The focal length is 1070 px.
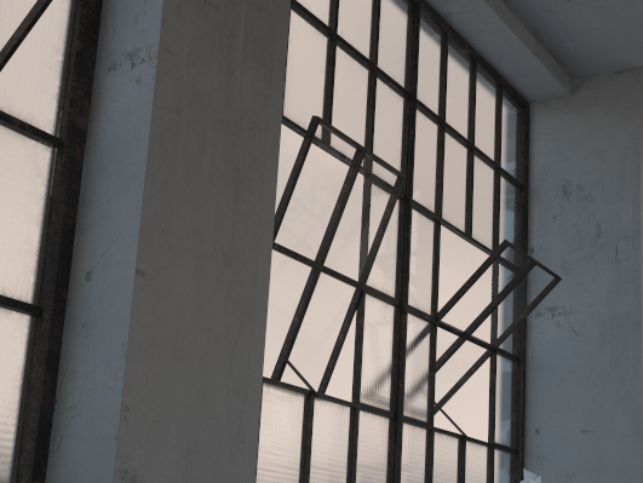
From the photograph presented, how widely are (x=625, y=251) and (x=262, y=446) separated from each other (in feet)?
8.11

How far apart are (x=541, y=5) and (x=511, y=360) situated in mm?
1668

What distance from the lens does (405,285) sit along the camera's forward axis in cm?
432

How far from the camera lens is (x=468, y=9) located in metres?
4.77

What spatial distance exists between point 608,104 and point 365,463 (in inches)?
96.9

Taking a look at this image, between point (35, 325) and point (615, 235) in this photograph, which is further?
point (615, 235)

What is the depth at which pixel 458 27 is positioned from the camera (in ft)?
16.2

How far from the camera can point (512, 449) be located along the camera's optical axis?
16.7 ft

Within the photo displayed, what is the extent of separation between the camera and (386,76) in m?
4.39

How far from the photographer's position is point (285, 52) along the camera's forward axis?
3317 millimetres

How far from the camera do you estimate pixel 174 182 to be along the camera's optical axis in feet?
9.19

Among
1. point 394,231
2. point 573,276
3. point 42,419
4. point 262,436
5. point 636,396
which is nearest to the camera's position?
point 42,419

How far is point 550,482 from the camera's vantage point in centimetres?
505

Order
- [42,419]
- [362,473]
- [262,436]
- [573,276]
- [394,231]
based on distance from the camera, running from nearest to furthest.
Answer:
1. [42,419]
2. [262,436]
3. [362,473]
4. [394,231]
5. [573,276]

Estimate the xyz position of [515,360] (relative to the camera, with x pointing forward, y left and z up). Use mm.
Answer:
(5224, -943, -579)

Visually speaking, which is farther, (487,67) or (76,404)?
(487,67)

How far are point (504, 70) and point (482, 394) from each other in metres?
20.1

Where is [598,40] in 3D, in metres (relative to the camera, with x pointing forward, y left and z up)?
(5.18, -1.32, 0.95)

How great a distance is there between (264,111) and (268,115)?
0.02m

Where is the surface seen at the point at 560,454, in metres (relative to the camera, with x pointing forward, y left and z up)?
(5.06, -1.13, -1.01)

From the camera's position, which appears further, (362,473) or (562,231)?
(562,231)

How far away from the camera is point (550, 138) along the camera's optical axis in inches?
219

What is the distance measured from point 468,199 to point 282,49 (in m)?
1.89
